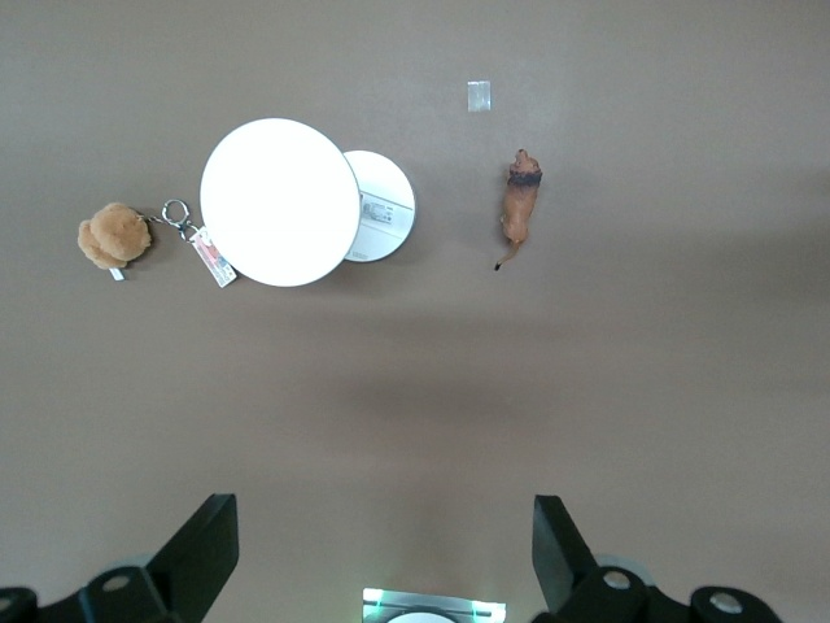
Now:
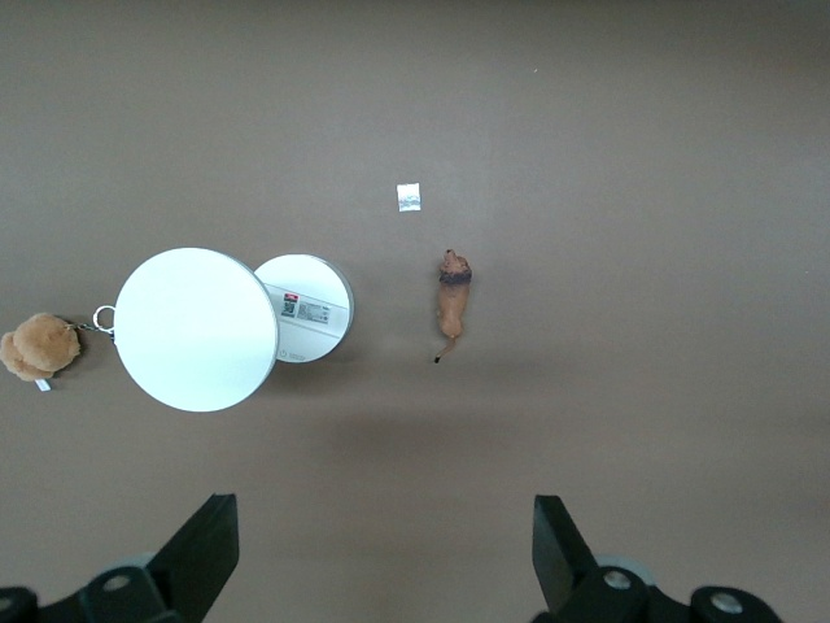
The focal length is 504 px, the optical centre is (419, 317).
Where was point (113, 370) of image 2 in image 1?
[180, 263]
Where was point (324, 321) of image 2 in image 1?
[388, 221]
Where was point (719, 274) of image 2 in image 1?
[801, 191]
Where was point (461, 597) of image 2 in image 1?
[503, 499]
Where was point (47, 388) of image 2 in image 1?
[120, 278]
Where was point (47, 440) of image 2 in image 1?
[120, 328]
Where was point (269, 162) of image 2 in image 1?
[337, 55]
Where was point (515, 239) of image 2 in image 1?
[586, 145]
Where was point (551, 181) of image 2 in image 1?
[630, 83]
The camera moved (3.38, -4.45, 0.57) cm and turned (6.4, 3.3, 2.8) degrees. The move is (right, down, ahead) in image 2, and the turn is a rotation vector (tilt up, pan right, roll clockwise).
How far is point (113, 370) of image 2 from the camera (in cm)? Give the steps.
Same point in image 1: (180, 263)
Lens distortion: small
With the camera's turn undone = (180, 263) rotated by (-6.4, -3.3, -2.8) degrees = (144, 331)
Disparity in y = 331 - 370 = -39 px
Pixels from centre = 331 - 317 = 14 px
Depth = (focal length · move down - pixels from centre · move ahead) / disparity = (504 · (-4.45) - 14 · 0.57) / (-39) = (-2242.8 - 7.98) / (-39) = -2250.78 / (-39) = 57.7 cm
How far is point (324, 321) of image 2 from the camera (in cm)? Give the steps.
Same point in image 1: (388, 221)
Lens distortion: small
With the camera's turn undone = (388, 221) rotated by (-6.4, -3.3, -2.8) degrees = (356, 280)
Disparity in y = 280 - 321 = -41 px
Pixels from centre = 280 - 317 = -37 px
Depth = (focal length · move down - pixels from centre · move ahead) / disparity = (504 · (-4.45) - (-37) · 0.57) / (-41) = (-2242.8 - (-21.09)) / (-41) = -2221.71 / (-41) = 54.2 cm
